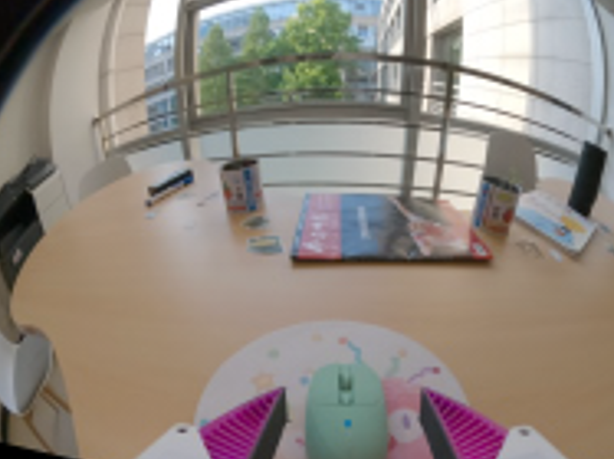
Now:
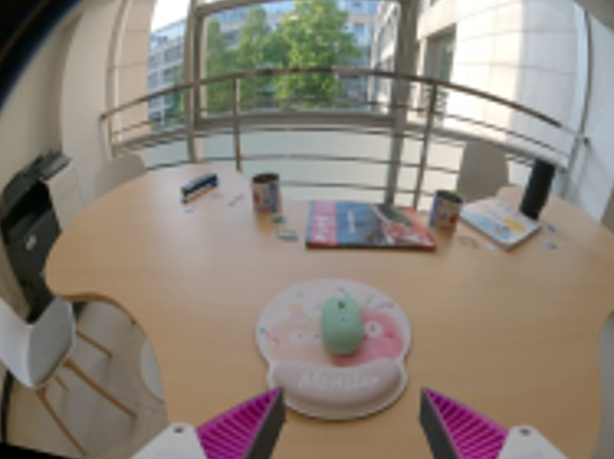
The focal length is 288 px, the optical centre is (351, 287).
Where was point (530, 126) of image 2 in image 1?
[551, 116]
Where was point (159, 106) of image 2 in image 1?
[150, 106]
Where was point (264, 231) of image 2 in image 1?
[237, 238]
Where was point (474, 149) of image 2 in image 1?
[499, 139]
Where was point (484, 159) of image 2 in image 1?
[511, 150]
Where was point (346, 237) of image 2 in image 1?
[355, 245]
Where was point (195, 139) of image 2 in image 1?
[189, 139]
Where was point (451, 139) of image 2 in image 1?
[467, 129]
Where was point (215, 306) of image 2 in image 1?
[145, 366]
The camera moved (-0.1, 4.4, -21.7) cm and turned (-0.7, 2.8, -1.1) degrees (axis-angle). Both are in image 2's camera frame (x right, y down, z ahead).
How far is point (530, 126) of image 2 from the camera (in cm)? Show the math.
Match in image 1: (551, 116)
Lens distortion: too large to triangulate
Estimated depth ~ 175.9 cm
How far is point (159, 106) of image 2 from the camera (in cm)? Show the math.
Match in image 1: (150, 106)
Lens distortion: too large to triangulate
Estimated depth ~ 154.5 cm
